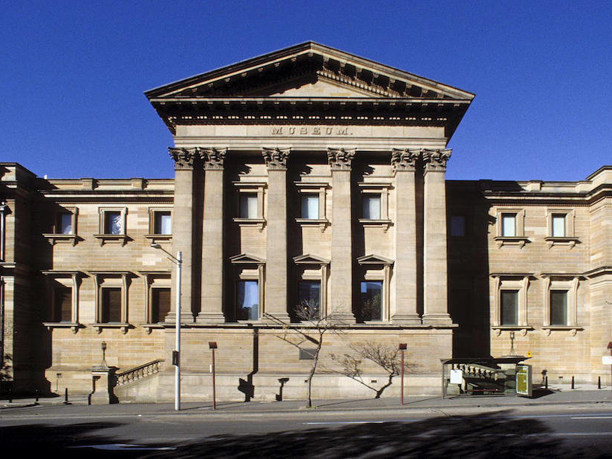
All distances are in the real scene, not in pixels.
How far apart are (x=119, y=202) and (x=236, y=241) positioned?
31.3 ft

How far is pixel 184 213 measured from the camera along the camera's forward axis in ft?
114

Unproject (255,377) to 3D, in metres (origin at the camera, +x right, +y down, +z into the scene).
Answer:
(-2.57, 7.61, 33.38)

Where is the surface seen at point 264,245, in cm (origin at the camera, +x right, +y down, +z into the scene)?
(-224, 88, 3550)

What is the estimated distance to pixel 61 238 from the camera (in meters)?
40.4

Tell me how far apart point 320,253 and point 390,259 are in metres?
3.82

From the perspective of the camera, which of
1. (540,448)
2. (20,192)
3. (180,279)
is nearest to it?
(540,448)

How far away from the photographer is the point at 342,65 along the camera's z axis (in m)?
34.8

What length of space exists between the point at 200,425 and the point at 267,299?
10193mm

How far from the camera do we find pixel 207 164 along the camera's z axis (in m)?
35.2

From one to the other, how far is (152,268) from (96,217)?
488 centimetres

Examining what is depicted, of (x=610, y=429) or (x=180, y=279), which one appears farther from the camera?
(x=180, y=279)

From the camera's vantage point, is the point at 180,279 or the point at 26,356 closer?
the point at 180,279

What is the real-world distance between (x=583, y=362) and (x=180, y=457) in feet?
94.2

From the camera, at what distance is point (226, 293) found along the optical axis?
35.0m

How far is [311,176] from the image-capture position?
3619cm

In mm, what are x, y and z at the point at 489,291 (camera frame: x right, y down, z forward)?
(11119, 3773, 39337)

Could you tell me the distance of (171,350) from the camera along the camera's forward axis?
3325cm

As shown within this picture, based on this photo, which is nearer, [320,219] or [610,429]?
[610,429]

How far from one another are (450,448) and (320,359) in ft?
50.1

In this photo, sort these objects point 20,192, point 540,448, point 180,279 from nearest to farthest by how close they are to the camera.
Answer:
point 540,448 < point 180,279 < point 20,192

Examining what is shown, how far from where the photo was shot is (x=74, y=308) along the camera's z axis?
3985 cm

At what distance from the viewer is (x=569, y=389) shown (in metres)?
36.1
